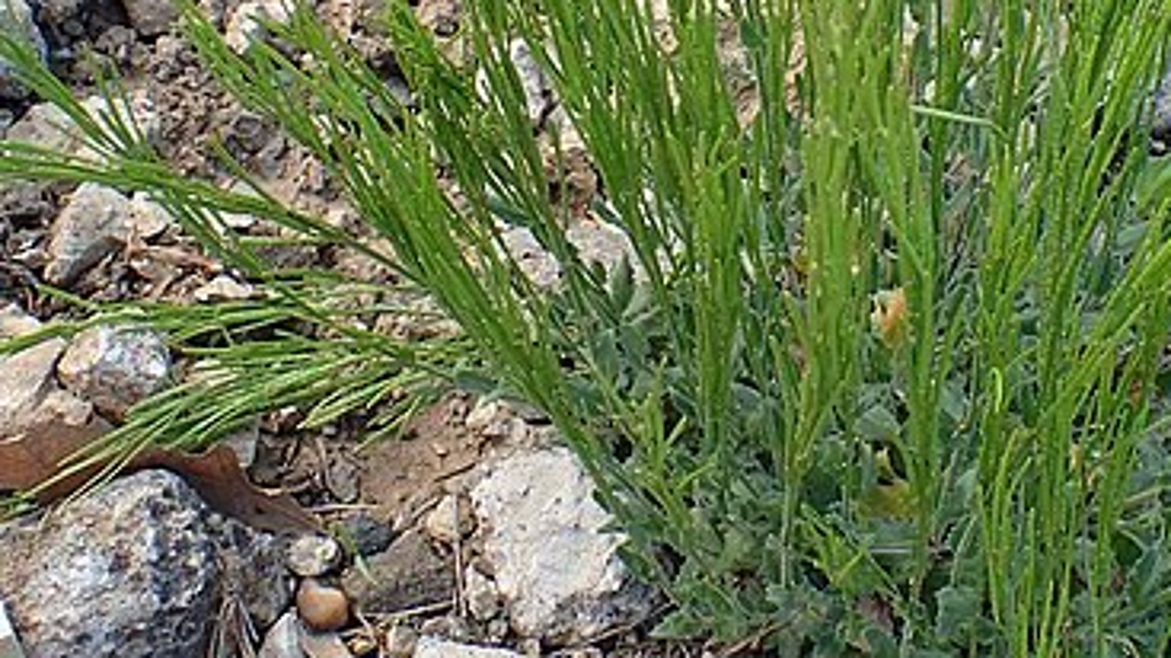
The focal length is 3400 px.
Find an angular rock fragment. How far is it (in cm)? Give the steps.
Location: (553, 547)
Edge pixels: (505, 455), (595, 634)
Size in pixels = √((595 − 505)² + (634 − 455)²) = 200 px
Physical size ≈ 6.5 cm
Distance = focal length × physical size ÷ size in pixels = 3400 × 6.5 ÷ 200 = 110.5 cm
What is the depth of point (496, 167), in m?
1.062
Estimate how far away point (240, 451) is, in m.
1.135
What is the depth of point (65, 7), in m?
1.241
